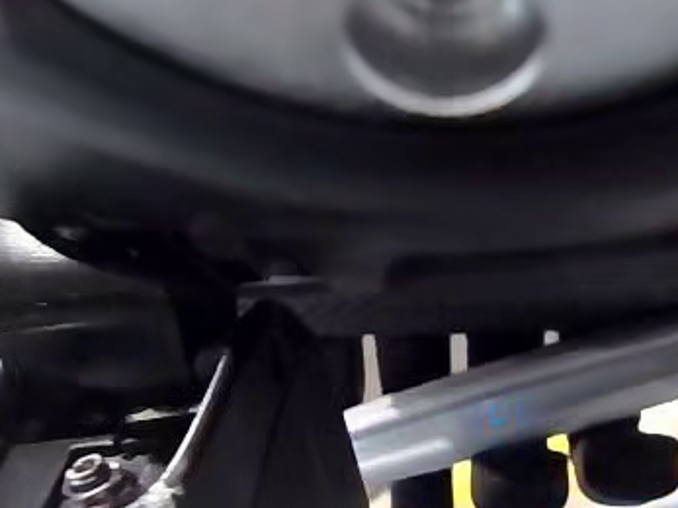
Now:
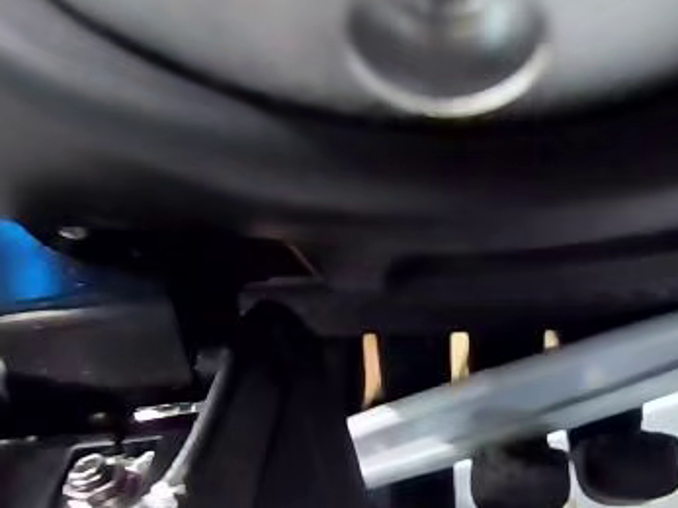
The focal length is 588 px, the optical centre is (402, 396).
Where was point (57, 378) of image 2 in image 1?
on the gripper
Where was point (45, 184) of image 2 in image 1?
on the gripper
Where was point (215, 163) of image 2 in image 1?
on the gripper
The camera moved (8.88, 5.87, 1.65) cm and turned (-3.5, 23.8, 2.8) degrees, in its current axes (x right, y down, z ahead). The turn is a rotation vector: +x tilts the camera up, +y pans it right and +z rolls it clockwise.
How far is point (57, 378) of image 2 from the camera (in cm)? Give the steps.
In image 1: it moves with the camera, so can't triangulate
Estimated depth ~ 5.8 cm
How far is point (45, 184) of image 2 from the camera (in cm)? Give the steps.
In image 1: it moves with the camera, so can't triangulate
Estimated depth ~ 5.0 cm
